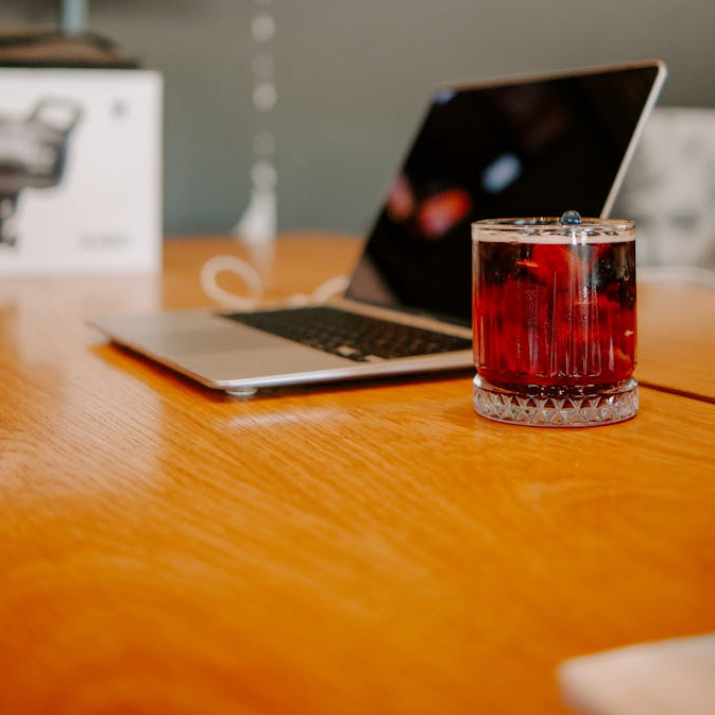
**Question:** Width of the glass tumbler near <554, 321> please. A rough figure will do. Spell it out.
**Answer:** Eight centimetres

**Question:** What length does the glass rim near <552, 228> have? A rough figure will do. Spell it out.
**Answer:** Eight centimetres

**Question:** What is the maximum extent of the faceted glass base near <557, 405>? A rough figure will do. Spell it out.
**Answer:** Eight centimetres

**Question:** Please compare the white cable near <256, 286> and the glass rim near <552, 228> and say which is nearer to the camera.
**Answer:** The glass rim

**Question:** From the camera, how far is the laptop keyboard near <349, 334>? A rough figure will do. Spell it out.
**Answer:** Ninety-eight centimetres

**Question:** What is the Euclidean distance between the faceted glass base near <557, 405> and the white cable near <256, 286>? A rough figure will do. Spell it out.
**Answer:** Fifty-four centimetres

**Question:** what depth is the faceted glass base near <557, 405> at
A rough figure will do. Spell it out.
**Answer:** Seventy-nine centimetres

